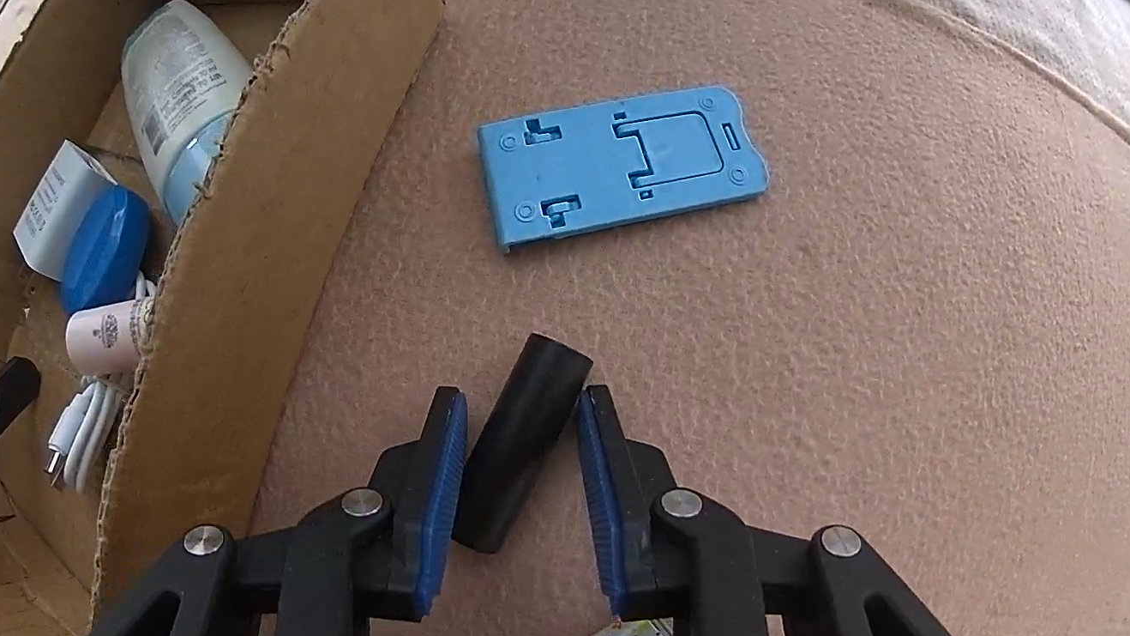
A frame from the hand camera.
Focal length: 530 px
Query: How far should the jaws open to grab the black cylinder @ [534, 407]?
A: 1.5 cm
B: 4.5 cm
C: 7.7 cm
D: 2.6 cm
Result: A: 1.5 cm
